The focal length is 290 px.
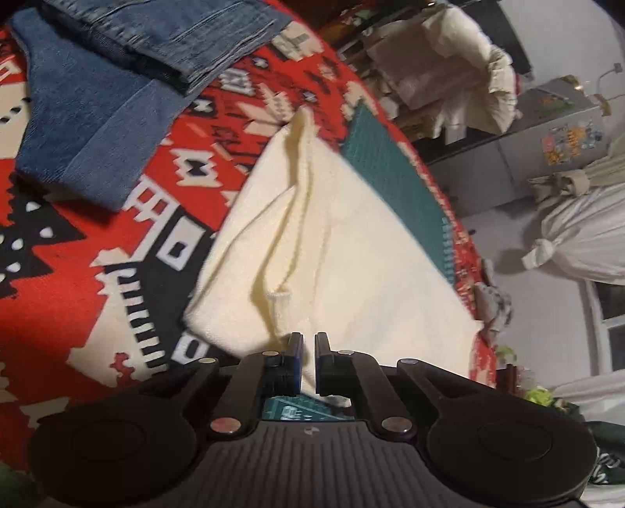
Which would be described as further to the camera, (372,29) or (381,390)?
(372,29)

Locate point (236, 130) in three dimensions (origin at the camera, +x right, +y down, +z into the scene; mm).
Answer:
(-55, -104, 189)

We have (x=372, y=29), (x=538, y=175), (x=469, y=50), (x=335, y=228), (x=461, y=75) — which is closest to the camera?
(x=335, y=228)

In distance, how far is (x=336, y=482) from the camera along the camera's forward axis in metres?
0.043

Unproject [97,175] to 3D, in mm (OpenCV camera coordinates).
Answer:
(-91, -42, 94)

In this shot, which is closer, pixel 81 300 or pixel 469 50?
pixel 81 300

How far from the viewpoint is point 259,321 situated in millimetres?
163

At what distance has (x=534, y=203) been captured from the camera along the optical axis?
1.445m

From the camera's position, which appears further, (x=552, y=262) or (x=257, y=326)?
(x=552, y=262)

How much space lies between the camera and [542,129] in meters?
1.102

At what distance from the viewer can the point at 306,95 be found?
263 mm

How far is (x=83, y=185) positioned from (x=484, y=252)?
6.528ft

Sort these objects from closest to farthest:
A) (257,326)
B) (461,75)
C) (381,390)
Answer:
(381,390), (257,326), (461,75)

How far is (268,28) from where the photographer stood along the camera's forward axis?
0.205m

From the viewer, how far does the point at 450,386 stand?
76 mm

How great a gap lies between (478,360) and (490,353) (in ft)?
0.377

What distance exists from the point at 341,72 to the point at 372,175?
0.579ft

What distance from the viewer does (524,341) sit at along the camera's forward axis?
3.914ft

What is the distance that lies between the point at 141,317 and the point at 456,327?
0.380 m

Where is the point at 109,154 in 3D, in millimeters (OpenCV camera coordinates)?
(-91, -53, 99)

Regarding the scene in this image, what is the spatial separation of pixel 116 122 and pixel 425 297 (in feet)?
1.059

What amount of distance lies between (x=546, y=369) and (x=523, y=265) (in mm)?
632

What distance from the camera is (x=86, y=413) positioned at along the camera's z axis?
51 millimetres
